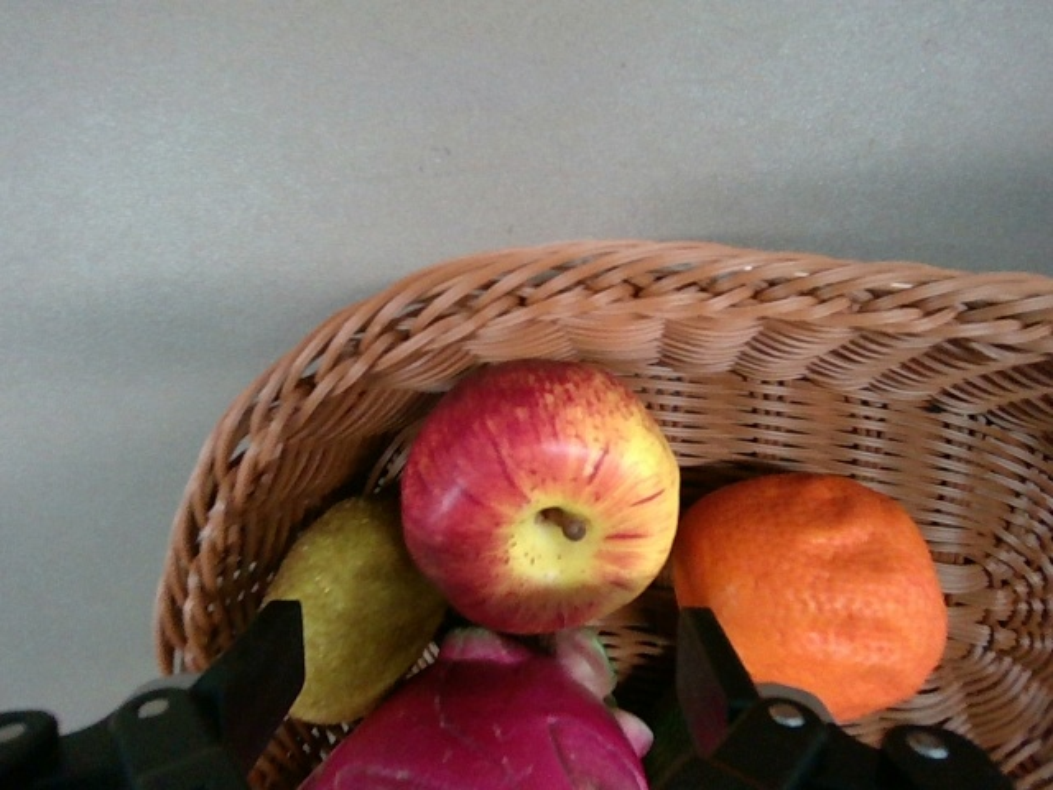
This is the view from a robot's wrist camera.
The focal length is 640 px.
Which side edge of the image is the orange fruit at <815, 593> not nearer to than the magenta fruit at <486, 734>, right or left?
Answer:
left
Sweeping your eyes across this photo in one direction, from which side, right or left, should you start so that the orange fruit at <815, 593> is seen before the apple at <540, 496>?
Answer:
right
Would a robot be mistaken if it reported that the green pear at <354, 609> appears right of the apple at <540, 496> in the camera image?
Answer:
yes
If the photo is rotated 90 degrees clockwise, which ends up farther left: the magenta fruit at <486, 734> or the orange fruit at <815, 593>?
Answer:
the magenta fruit
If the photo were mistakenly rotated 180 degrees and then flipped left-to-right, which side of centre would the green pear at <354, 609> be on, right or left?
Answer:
left
